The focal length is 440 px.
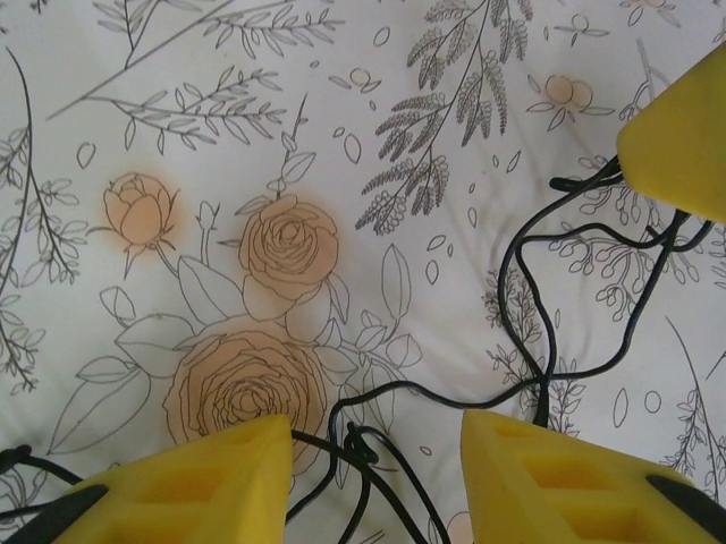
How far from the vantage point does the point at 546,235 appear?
134mm

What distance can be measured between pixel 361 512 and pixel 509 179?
103mm

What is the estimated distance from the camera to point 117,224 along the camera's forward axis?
0.112m

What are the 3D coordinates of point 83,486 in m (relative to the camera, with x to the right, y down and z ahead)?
(-0.042, 0.032, 0.065)

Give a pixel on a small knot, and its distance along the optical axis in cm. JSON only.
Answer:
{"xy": [361, 445], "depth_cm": 11.2}

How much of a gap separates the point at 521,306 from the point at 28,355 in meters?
0.127

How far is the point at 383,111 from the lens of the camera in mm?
132

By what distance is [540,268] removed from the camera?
0.132 m

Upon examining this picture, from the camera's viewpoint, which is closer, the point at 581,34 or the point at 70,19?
the point at 70,19

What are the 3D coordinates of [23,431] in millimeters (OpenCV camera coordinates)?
(-78, 36, 99)

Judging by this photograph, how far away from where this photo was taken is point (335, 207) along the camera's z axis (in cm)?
12.3

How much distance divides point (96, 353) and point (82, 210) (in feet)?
0.119

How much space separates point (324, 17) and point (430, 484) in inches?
5.43

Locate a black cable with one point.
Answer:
(524, 271)

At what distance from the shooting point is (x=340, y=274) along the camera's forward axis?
0.120 metres

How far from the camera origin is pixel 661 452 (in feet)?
0.418

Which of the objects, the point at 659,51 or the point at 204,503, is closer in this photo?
the point at 204,503

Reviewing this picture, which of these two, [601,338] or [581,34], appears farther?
[581,34]

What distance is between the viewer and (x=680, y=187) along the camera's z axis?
0.296 feet
